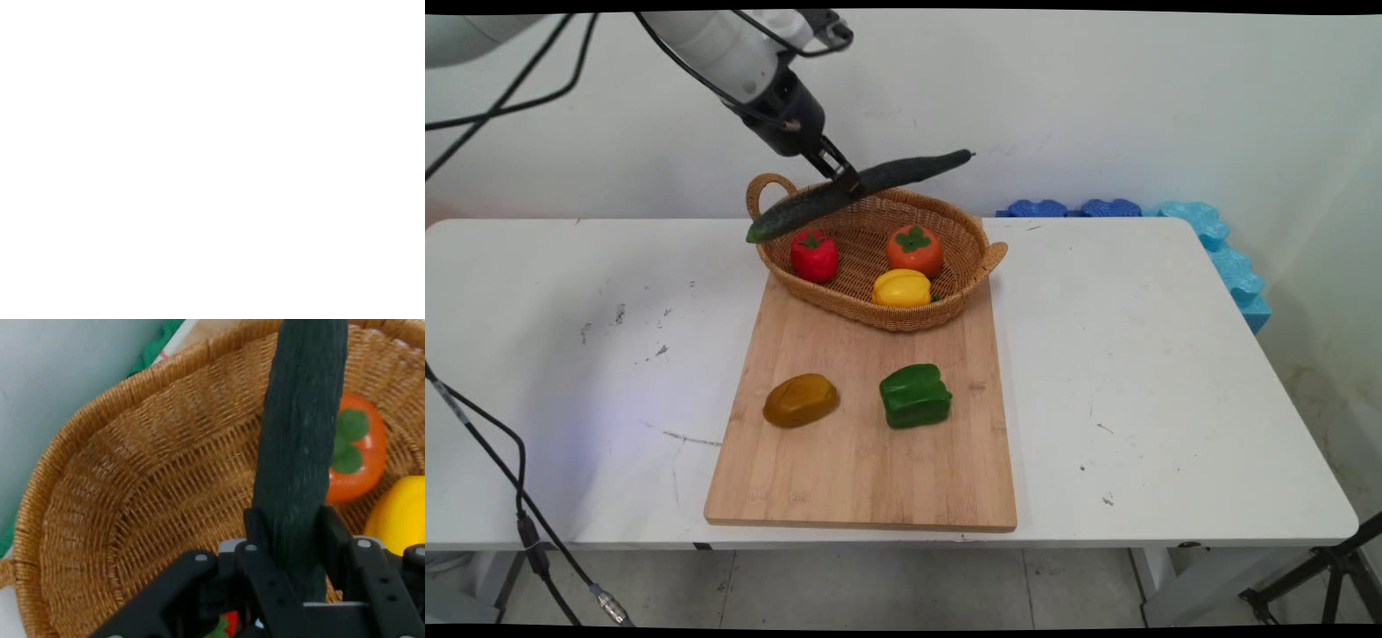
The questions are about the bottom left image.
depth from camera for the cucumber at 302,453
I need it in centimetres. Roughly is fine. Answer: around 18 cm
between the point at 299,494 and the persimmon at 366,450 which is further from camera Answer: the persimmon at 366,450
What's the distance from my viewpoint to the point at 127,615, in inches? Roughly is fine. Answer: around 5 in
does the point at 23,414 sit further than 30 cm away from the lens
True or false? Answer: true
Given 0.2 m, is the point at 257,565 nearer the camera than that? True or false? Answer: true
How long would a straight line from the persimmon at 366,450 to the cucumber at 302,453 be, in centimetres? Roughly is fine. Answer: around 15 cm
